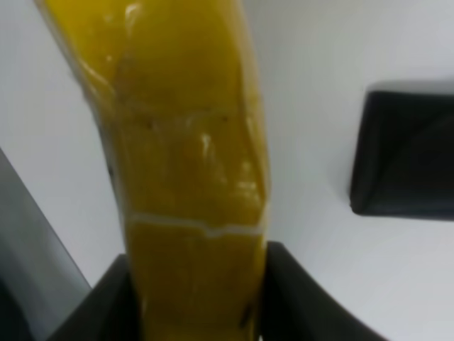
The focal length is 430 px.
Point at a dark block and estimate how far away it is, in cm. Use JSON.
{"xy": [403, 157], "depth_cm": 25.0}
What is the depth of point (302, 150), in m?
0.271
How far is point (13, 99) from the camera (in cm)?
28.2
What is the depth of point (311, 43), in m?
0.257
